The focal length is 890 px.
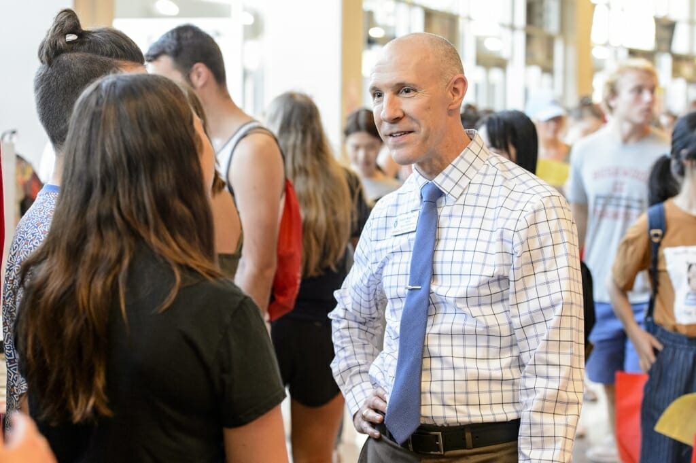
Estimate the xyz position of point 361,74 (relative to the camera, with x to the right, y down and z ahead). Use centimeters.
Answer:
(16, -186, 1056)

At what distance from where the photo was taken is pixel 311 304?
3516mm

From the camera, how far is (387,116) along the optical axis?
2043 millimetres

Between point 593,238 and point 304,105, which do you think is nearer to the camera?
point 304,105

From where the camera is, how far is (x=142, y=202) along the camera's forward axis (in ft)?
4.77

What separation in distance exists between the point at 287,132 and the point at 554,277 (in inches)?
78.5

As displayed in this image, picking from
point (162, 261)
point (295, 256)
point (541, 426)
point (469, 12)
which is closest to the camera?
point (162, 261)

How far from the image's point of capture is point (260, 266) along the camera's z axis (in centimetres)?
304

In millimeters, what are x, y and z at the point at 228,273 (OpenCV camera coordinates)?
(-358, 126, 2662)

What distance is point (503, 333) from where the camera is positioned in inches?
76.5

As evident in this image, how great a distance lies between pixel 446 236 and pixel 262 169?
1.05 m

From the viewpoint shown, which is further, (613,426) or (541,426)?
(613,426)

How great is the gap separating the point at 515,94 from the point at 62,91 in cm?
1513

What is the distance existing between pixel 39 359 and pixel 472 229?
97cm

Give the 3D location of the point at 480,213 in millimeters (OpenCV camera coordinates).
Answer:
(297, -40, 2004)

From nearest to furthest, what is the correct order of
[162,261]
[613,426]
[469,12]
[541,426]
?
[162,261]
[541,426]
[613,426]
[469,12]

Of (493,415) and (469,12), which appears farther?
(469,12)

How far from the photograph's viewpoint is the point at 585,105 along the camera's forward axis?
28.7 feet

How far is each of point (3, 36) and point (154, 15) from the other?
2437 millimetres

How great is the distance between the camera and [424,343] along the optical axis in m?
1.99

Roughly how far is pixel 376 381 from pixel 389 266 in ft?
0.92

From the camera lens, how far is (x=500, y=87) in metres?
16.3

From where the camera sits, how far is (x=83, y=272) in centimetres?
144
